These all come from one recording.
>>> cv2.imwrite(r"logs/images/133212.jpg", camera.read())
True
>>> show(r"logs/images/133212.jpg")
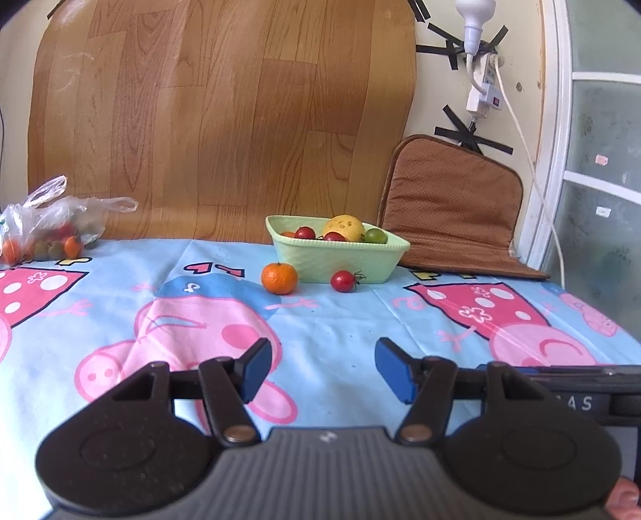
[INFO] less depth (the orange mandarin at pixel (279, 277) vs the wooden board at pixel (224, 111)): the orange mandarin
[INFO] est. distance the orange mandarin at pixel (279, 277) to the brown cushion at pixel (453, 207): 432 millimeters
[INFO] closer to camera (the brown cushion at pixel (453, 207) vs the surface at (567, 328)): the surface at (567, 328)
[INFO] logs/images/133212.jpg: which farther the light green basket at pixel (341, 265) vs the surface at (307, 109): the surface at (307, 109)
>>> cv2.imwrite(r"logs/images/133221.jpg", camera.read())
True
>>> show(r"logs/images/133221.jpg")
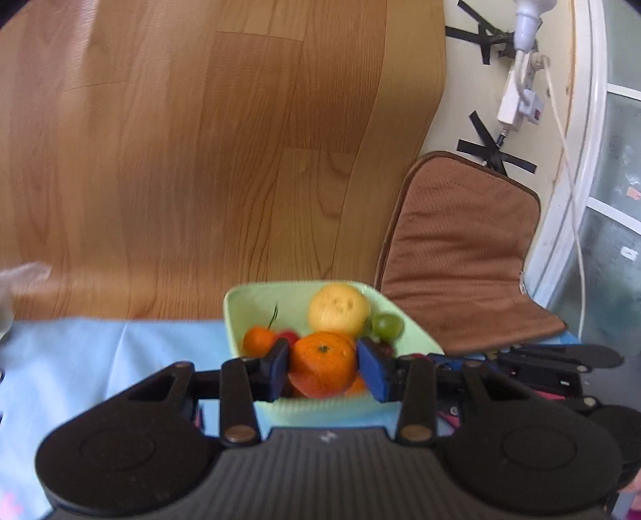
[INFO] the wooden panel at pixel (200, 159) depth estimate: 272 millimeters
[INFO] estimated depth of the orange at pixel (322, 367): 132 millimeters
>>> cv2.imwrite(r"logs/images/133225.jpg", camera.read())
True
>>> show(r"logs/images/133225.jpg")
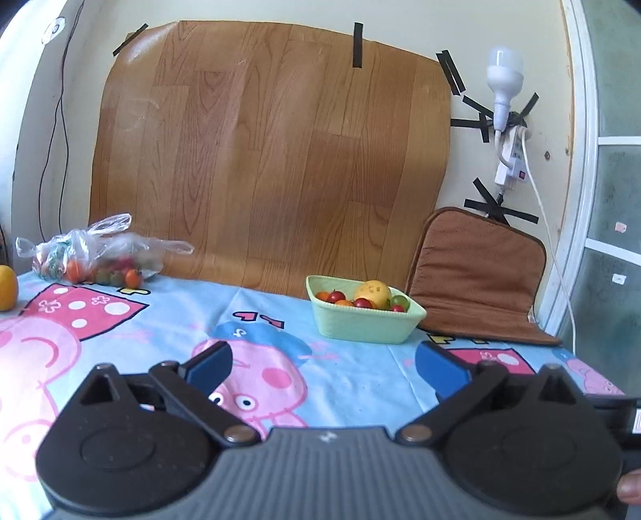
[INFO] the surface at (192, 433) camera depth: 56 millimeters
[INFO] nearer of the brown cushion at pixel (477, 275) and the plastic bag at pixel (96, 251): the plastic bag
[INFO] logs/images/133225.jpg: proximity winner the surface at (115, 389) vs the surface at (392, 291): the surface at (115, 389)
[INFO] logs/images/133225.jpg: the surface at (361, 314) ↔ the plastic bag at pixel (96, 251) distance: 440 millimeters
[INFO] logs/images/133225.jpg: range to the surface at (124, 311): 338 millimeters
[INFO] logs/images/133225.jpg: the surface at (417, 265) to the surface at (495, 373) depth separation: 516 millimeters
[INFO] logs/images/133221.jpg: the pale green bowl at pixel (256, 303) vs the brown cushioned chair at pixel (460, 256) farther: the brown cushioned chair
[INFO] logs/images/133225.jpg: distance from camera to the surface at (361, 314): 386 millimeters
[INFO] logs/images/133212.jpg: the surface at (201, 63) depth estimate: 366 millimeters
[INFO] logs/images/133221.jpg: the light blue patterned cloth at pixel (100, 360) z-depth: 216 millimeters
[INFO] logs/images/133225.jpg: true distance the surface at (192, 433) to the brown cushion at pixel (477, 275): 659 millimeters
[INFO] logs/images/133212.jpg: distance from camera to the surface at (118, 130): 380 millimeters
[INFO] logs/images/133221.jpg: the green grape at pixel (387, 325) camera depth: 289 millimeters
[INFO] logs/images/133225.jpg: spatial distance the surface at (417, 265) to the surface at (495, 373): 534 millimeters
